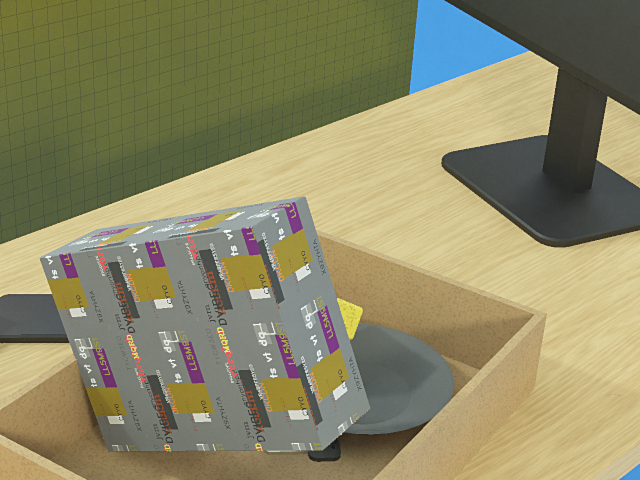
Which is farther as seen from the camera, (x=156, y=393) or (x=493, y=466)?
(x=493, y=466)

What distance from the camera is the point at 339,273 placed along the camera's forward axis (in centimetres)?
112.8

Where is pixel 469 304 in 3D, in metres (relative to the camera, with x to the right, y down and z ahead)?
(0.124, 0.054, 1.062)

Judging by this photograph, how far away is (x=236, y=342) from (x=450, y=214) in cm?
53.2

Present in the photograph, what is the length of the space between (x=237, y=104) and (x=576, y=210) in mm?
614

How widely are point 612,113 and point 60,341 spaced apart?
0.81 meters

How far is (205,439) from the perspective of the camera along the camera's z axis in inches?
35.22

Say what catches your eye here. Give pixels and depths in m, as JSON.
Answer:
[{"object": "box", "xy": [209, 331], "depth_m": 0.855}]

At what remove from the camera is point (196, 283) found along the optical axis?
847mm

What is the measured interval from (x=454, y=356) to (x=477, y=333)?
0.04 meters

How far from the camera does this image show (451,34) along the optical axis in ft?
12.62

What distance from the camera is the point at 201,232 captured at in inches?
32.80

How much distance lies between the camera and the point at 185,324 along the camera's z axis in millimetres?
866

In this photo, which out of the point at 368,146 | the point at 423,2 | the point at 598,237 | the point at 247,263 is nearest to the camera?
the point at 247,263

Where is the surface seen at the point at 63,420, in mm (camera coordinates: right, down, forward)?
(-191, 134, 950)

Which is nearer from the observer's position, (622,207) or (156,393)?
(156,393)

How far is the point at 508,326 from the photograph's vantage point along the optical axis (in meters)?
1.05

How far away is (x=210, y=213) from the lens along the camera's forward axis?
891 mm
